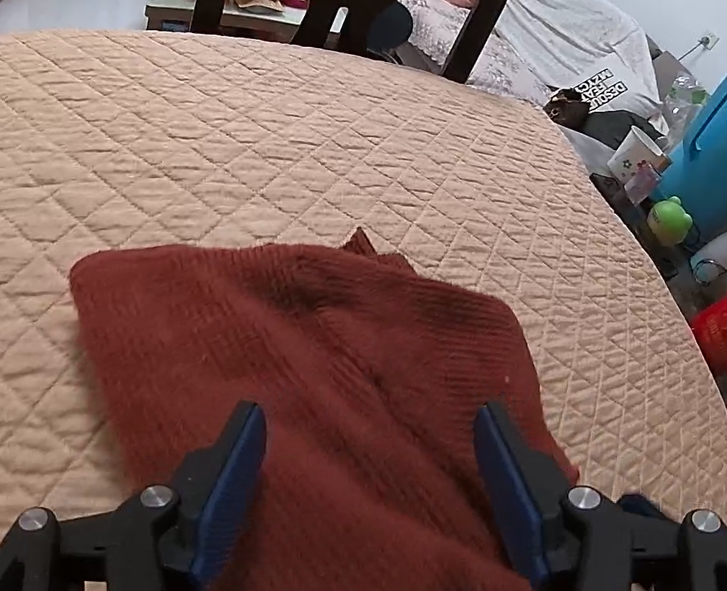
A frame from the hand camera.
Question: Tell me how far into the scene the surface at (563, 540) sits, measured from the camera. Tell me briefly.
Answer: Depth: 6.6 centimetres.

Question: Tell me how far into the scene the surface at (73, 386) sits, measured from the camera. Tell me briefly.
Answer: Depth: 15.7 centimetres.

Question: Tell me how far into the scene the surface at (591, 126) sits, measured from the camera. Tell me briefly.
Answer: Depth: 118.2 centimetres.

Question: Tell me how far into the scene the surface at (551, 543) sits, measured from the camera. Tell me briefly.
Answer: Depth: 6.6 centimetres.

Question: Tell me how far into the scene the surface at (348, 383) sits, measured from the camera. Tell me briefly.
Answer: Depth: 16.4 centimetres.

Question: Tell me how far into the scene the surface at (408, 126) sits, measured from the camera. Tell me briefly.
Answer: Depth: 37.5 centimetres.

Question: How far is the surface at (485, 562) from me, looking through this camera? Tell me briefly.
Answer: Roughly 12.2 centimetres.

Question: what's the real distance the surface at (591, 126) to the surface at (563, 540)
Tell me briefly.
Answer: Roughly 142.4 centimetres in a straight line.

